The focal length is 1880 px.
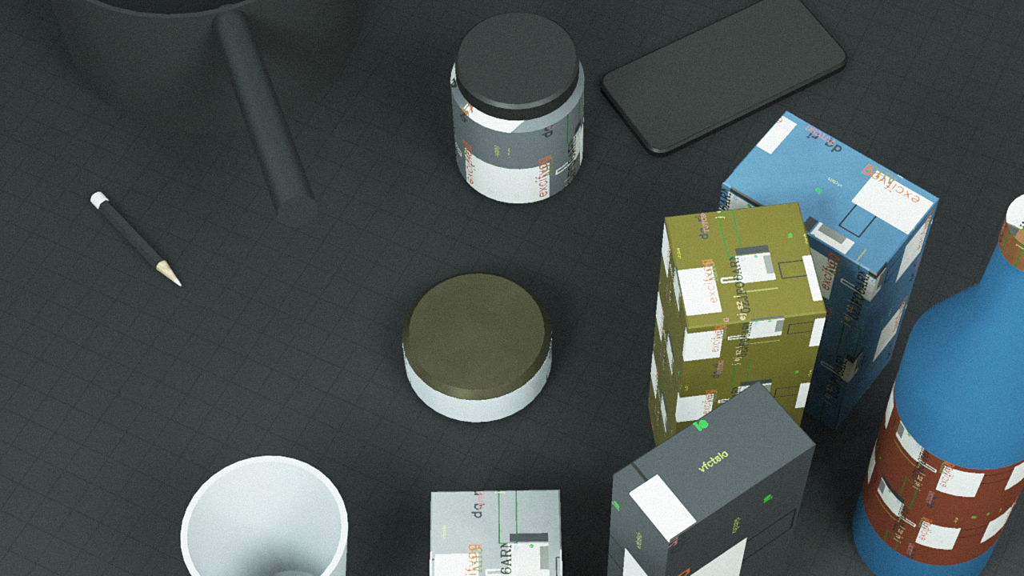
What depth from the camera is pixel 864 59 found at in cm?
121.0

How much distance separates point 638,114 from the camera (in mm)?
1179

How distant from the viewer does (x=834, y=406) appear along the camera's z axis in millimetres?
1045

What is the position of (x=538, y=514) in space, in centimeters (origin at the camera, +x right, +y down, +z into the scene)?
(1.4, 11.5, 95.6)

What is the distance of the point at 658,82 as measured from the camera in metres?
1.192

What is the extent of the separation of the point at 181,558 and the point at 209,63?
0.298 m

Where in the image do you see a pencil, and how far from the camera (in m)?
[133,235], 1.136 m

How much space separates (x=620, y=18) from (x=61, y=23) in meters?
0.357

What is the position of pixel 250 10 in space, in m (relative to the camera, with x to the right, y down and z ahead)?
(-0.153, -0.163, 1.098)

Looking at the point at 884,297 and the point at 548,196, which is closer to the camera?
the point at 884,297

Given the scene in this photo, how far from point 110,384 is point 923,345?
1.575 ft

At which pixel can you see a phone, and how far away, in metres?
[722, 74], 1.194 metres

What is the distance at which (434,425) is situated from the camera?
1.072 meters

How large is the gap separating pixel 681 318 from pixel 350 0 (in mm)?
392

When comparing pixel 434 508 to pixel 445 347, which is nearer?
pixel 434 508

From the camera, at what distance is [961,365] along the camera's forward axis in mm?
843

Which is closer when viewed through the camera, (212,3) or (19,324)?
(19,324)

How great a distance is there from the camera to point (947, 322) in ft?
2.788

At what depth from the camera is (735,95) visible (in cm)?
118.5
